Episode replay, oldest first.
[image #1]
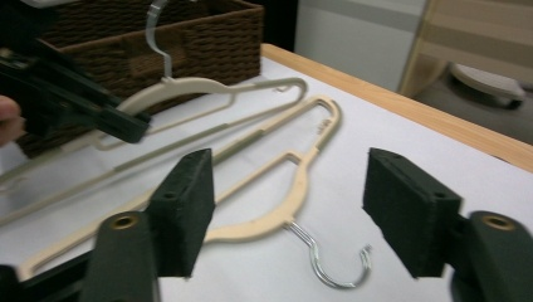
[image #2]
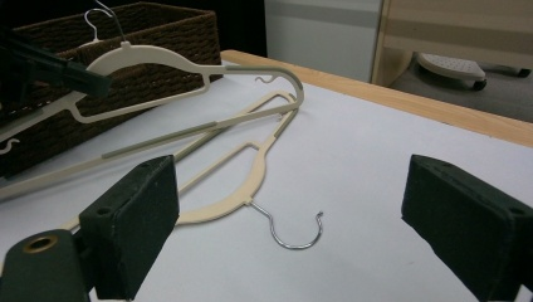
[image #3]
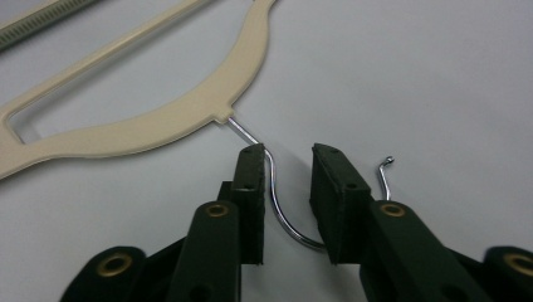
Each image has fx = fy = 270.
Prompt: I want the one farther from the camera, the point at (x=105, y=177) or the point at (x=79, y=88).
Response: the point at (x=79, y=88)

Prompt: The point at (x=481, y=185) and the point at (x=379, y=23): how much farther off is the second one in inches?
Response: 1.8 inches

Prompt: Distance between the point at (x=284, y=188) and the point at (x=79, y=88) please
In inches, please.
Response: 4.4 inches

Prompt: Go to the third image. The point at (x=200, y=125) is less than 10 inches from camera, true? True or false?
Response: true

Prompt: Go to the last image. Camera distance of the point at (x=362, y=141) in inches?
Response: 4.7 inches

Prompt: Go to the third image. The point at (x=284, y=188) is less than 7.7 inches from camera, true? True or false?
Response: true

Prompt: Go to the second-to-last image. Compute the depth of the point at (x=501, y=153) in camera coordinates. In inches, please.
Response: 12.0 inches

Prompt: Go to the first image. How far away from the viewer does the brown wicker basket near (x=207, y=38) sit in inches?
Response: 16.1 inches

